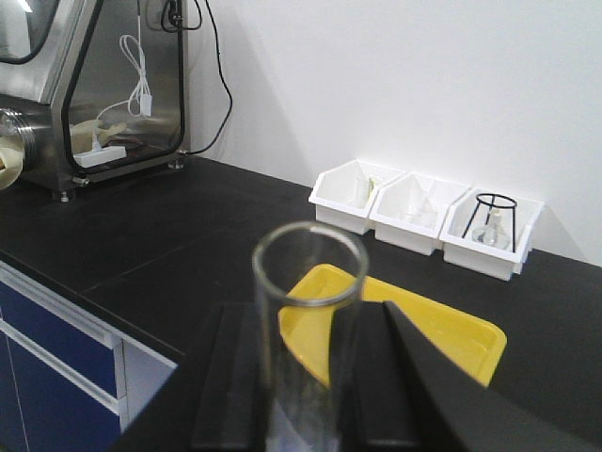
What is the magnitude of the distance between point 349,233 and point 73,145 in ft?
2.46

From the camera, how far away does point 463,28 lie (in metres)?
1.03

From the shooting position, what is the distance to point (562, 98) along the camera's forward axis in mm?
972

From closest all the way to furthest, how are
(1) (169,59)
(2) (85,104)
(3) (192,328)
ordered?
1. (3) (192,328)
2. (2) (85,104)
3. (1) (169,59)

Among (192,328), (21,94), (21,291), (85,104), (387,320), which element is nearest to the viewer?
(387,320)

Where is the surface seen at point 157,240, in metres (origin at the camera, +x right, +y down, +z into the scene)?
(-0.303, 0.062, 0.975)

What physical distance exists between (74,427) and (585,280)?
3.601ft

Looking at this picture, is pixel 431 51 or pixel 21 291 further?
pixel 431 51

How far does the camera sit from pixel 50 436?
1073 millimetres

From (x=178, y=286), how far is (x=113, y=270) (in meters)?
0.13

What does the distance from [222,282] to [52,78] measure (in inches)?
24.19

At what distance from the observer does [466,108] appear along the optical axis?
1.08 meters

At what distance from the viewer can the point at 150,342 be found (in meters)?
0.68

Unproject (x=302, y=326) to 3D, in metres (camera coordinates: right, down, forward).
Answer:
(0.000, 0.022, 0.090)

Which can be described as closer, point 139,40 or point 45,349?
point 45,349

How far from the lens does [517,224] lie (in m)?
0.98

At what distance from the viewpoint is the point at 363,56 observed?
117.4 cm

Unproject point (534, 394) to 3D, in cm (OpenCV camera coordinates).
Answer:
(30.7, 24.3, 62.8)

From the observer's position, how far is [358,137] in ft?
4.08

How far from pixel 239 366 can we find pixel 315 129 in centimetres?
124.3

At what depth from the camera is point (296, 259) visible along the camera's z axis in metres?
0.11

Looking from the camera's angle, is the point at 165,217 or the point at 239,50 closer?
the point at 165,217

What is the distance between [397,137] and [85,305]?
802mm
